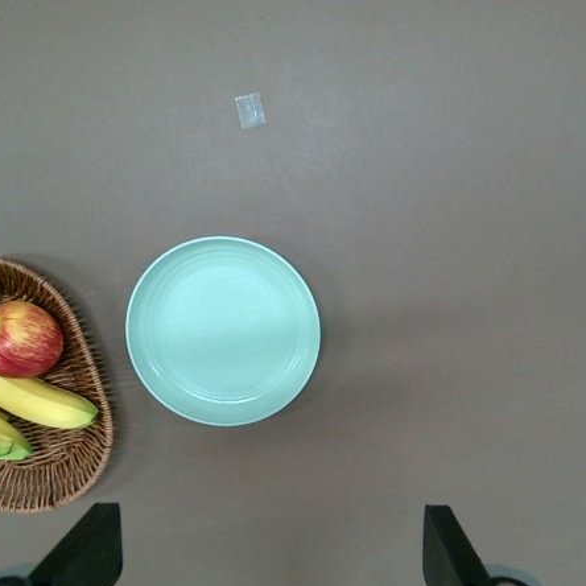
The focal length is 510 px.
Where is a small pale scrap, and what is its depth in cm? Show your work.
Position in the image: (251, 111)
Opposite edges: (246, 95), (254, 127)
Size in pixels = sqrt((254 - 246)^2 + (127 - 95)^2) = 33 px
Real size: about 3.1 cm
Distance from the camera = focal length * real size / size in pixels = 510 * 3.1 / 33 = 47.9 cm
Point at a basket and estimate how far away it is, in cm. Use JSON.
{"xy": [70, 458], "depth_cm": 55.8}
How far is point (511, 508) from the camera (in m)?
0.591
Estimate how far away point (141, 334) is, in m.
0.530
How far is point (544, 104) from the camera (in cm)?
50.2
